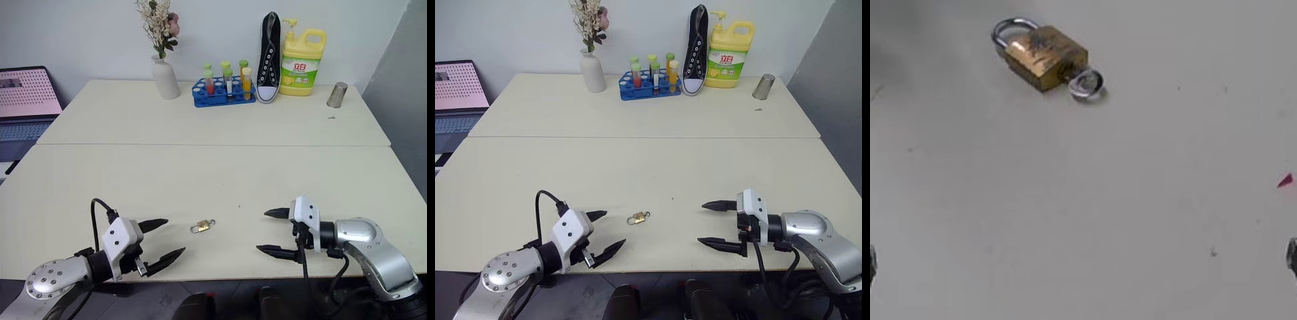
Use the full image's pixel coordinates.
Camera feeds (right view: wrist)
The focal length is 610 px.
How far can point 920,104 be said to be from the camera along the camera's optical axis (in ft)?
0.746

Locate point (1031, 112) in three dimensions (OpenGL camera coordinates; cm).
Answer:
(-1.9, 1.7, -22.4)

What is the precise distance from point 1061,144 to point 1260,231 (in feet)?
0.236

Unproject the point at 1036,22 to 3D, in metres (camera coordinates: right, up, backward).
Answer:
(-0.020, 0.058, -0.259)

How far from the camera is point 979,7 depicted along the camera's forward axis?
26.8cm

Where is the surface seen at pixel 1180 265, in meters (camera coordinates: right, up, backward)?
(0.028, -0.030, -0.176)

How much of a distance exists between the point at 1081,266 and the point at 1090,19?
0.123 m

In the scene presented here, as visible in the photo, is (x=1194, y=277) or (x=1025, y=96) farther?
(x=1025, y=96)

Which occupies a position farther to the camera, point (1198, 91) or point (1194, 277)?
point (1198, 91)

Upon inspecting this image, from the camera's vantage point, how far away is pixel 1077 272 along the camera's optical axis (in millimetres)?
175

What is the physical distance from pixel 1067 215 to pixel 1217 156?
53 millimetres

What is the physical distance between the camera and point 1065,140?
21.4 cm

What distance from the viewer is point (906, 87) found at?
234mm

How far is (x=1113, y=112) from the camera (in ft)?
0.730

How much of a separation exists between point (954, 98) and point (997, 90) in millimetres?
17

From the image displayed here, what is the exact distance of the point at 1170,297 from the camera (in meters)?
0.169

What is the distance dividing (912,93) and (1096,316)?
118mm

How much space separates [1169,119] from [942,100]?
3.34 inches

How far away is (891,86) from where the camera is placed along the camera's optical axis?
23.4cm

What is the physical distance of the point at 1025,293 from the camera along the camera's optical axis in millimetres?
170
